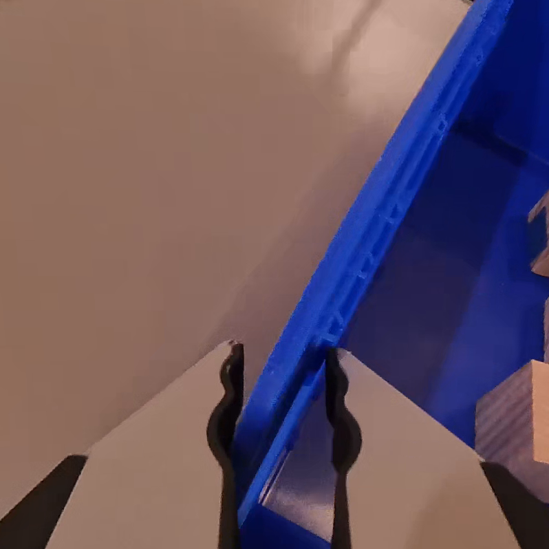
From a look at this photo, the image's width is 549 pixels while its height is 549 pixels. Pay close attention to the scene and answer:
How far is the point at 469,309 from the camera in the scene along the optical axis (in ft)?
0.826

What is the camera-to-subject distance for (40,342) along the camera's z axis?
0.210 metres

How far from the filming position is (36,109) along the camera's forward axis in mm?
282

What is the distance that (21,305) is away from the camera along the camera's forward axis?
0.715 ft

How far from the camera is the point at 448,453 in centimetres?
9.1
